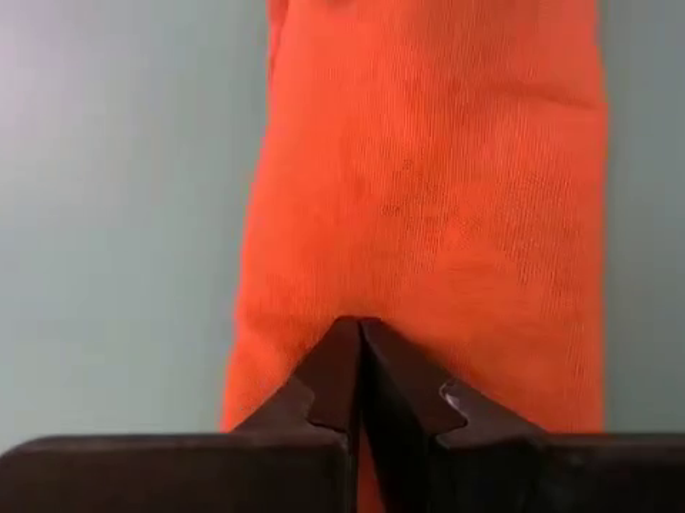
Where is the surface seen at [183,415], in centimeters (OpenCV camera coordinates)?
(-4.9, 4.9, 13.8)

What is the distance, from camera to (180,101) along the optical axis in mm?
173

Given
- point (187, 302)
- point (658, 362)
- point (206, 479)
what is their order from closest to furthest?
point (206, 479) → point (658, 362) → point (187, 302)

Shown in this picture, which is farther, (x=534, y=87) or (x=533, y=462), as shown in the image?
(x=534, y=87)

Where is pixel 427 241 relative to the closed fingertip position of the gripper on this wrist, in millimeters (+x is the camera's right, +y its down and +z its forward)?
(17, -23, 2)

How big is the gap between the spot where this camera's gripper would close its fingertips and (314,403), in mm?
45

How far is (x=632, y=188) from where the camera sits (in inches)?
4.33

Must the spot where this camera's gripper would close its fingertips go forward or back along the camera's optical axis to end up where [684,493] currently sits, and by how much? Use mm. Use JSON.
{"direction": "back", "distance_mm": 72}

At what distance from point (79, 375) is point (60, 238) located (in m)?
0.06

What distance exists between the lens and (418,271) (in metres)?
0.11

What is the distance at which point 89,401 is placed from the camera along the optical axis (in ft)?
0.50

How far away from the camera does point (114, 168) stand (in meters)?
0.18

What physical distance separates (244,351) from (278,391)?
2.06 inches

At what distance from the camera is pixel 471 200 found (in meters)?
0.11

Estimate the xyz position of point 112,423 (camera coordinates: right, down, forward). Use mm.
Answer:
(-76, 55, 147)

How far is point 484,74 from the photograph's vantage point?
0.11m

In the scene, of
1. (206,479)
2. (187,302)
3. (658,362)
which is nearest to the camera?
(206,479)

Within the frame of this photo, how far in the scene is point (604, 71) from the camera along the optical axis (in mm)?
119

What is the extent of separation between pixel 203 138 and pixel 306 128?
6.0 centimetres

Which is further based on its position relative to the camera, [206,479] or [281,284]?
[281,284]

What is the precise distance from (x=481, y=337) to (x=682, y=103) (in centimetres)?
7.2

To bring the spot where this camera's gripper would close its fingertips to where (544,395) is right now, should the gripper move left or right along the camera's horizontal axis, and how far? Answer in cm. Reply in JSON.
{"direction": "right", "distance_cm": 4.0}

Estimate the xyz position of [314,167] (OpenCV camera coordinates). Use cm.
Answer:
(-0.7, -2.3, 12.0)

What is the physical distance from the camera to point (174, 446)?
0.112 ft

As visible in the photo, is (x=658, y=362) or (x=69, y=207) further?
(x=69, y=207)

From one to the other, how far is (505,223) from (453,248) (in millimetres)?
13
